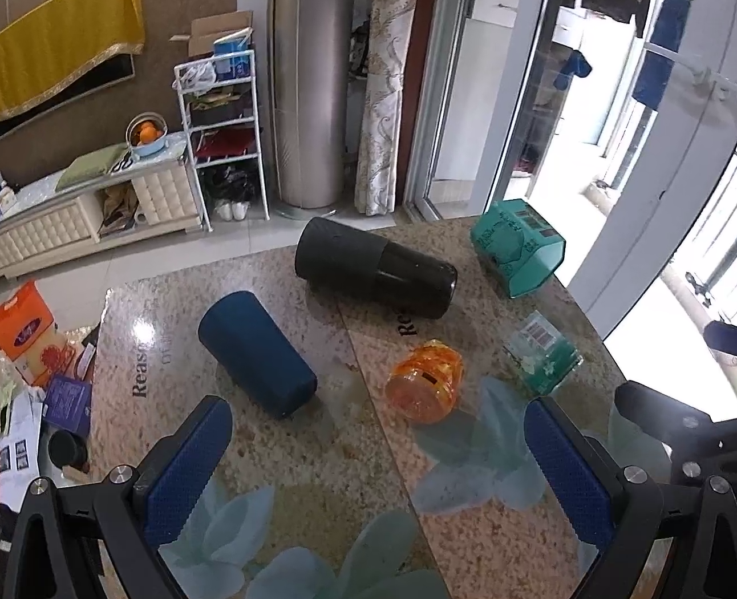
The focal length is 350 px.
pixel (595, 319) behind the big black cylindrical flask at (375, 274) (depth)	370 millimetres
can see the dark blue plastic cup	yes
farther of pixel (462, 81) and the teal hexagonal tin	pixel (462, 81)
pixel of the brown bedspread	no brown bedspread visible
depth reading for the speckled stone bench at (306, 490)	277 millimetres
